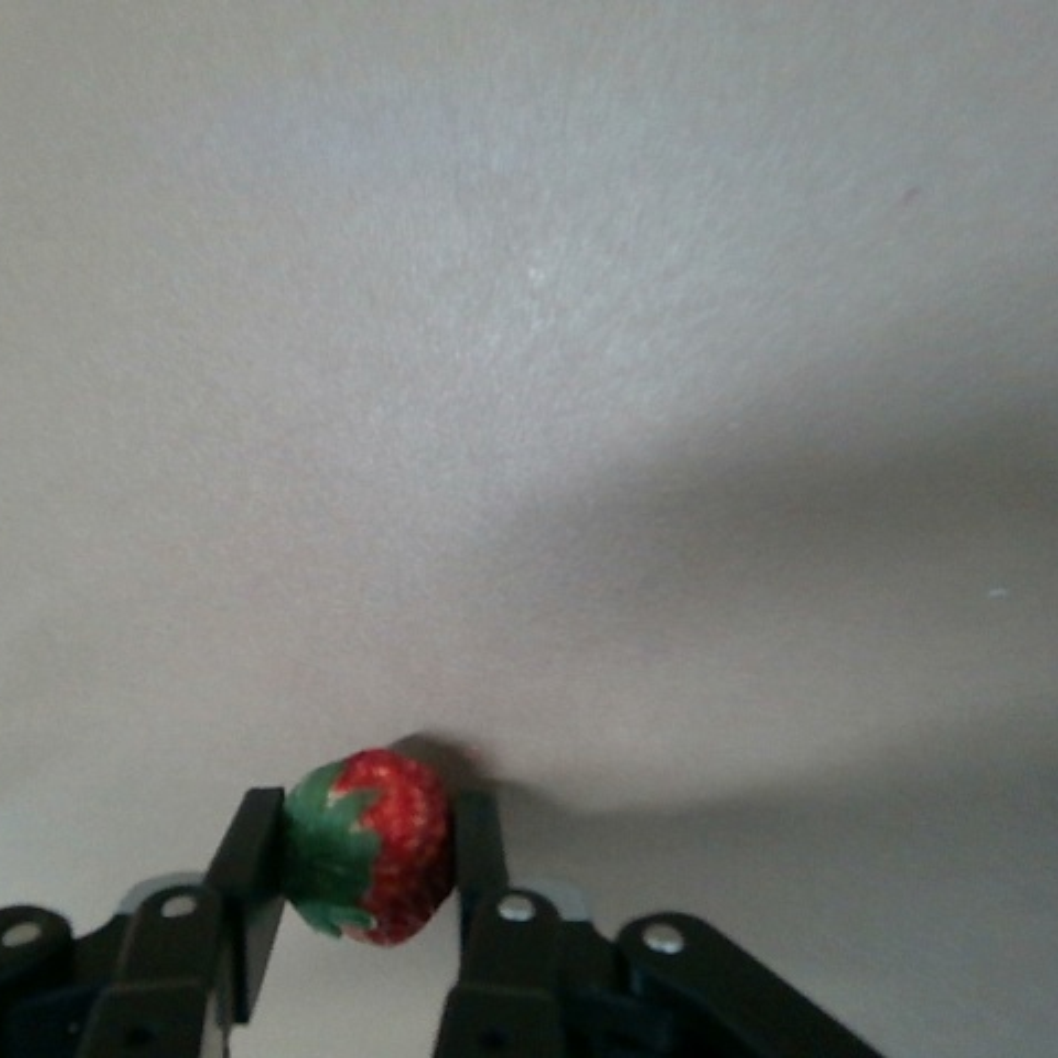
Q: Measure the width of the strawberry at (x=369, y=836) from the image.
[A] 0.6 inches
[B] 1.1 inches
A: [B] 1.1 inches
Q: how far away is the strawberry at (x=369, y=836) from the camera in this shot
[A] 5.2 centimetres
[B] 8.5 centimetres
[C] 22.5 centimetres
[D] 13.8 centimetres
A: [D] 13.8 centimetres
